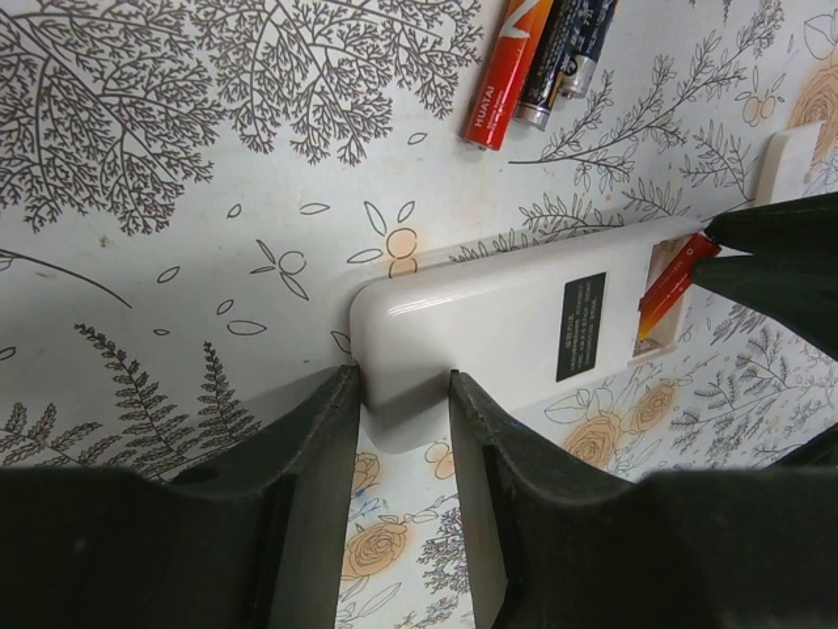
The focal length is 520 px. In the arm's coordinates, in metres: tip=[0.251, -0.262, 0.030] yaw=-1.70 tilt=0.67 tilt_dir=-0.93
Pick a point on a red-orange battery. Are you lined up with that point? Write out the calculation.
Red-orange battery: pixel (525, 20)
Spot straight below the gripper: (404, 381)
Gap right in the picture: about 0.034 m
Gap up in the picture: about 0.093 m
Picture right, in the arm's axes = (cos(yaw), sin(yaw)) = (cos(-1.70), sin(-1.70)) = (-0.129, -0.992)
Picture up, in the arm's axes = (-sin(yaw), cos(yaw)) = (0.992, -0.129)
Move = gap right * picture right + gap up * picture up = 0.034 * (-0.129, -0.992) + 0.093 * (0.992, -0.129) = (0.088, -0.046) m
Goal = tip + move = (0.251, -0.262) + (0.088, -0.046) = (0.339, -0.308) m
Distance to move = sqrt(0.088^2 + (-0.046)^2) = 0.099 m
Lined up (within 0.02 m)? 0.099 >= 0.02, so no
